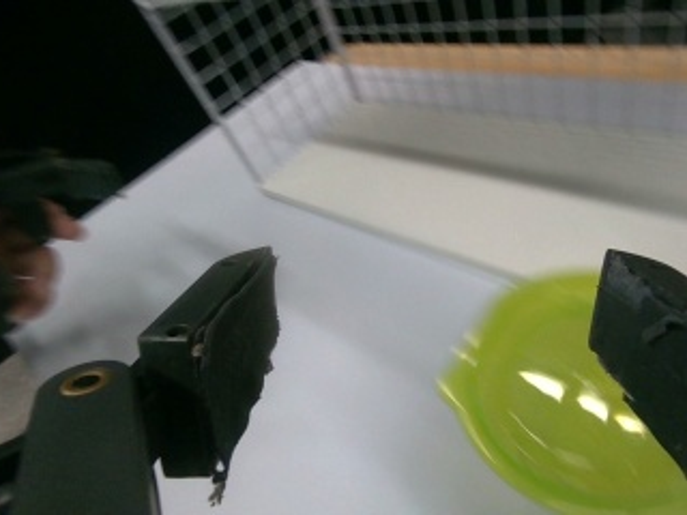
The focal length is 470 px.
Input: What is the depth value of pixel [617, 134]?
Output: Depth: 32.5 cm.
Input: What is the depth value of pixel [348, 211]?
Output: Depth: 38.4 cm.
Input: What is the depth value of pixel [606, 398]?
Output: Depth: 16.7 cm.
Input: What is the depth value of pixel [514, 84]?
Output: Depth: 43.2 cm.
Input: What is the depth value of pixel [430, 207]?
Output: Depth: 34.9 cm.
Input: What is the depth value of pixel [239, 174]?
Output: Depth: 53.0 cm.
